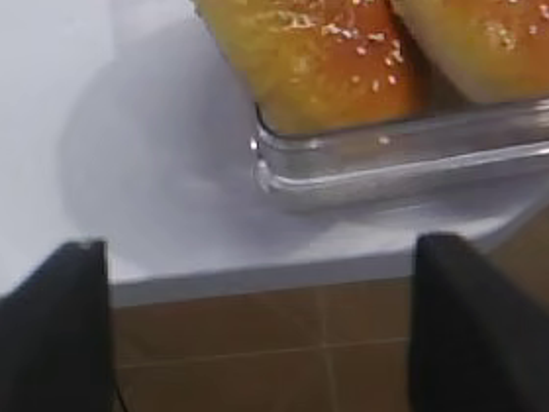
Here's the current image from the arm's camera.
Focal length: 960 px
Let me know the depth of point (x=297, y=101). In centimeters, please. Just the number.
25.7

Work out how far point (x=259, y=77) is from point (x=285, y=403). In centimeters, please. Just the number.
86.1

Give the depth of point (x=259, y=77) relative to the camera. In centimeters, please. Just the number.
25.8

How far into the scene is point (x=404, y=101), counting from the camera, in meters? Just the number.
0.271

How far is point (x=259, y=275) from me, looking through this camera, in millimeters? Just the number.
291

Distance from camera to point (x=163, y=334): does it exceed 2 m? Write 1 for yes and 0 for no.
0

